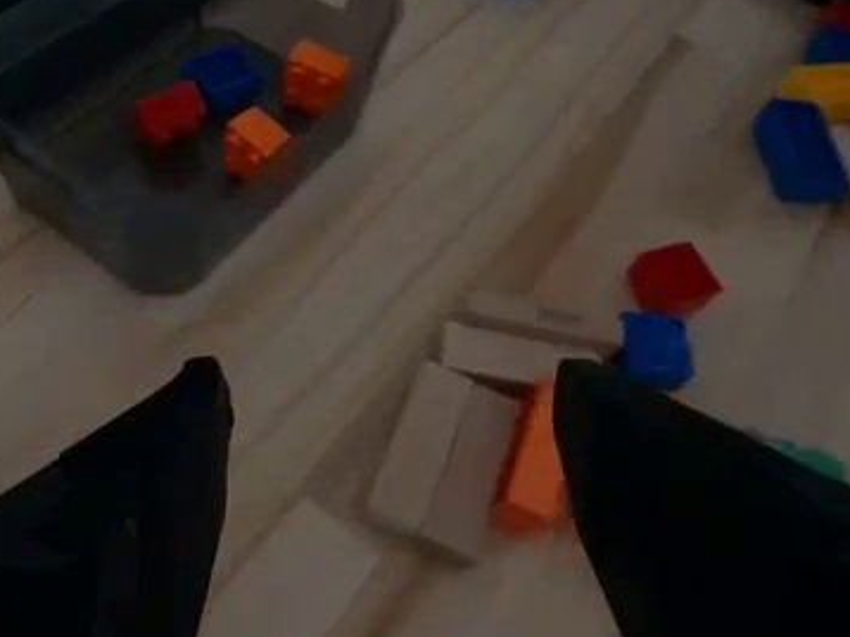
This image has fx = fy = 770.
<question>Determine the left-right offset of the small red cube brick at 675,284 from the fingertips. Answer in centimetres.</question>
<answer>right 16.4 cm</answer>
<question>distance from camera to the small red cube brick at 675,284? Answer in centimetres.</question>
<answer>about 38.8 cm</answer>
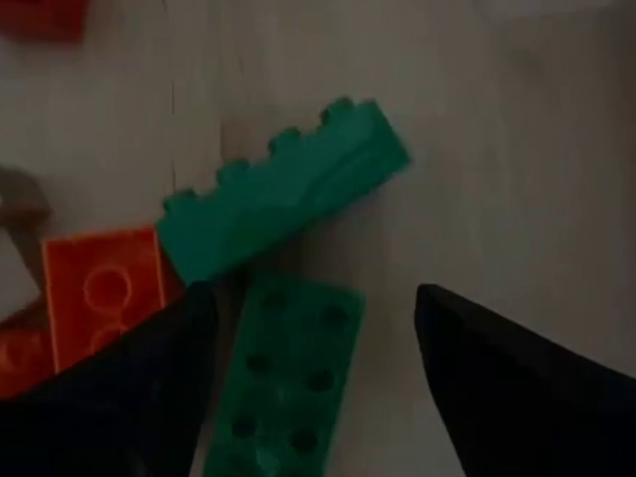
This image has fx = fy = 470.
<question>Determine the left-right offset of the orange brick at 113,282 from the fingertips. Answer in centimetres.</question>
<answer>left 5.5 cm</answer>
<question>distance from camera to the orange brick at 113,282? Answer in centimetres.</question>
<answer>about 12.5 cm</answer>
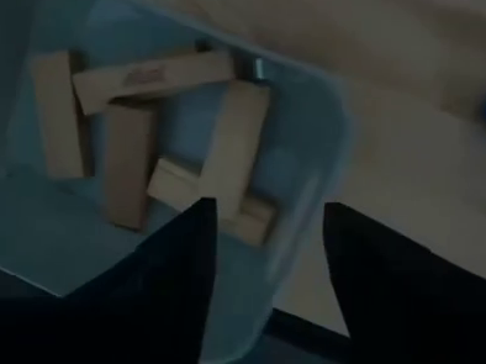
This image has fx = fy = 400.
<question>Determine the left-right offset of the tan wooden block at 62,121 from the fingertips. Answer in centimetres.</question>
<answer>left 11.4 cm</answer>
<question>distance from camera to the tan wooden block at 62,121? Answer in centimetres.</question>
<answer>about 23.6 cm</answer>
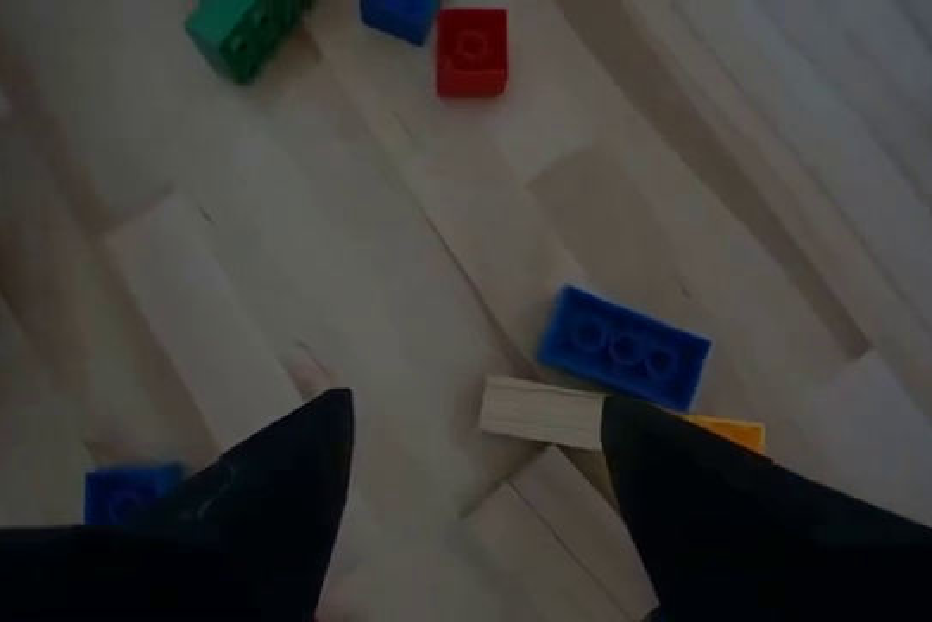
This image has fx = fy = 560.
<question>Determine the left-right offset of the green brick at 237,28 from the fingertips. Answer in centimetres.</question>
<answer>left 9.5 cm</answer>
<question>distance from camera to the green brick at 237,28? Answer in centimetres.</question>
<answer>about 24.0 cm</answer>
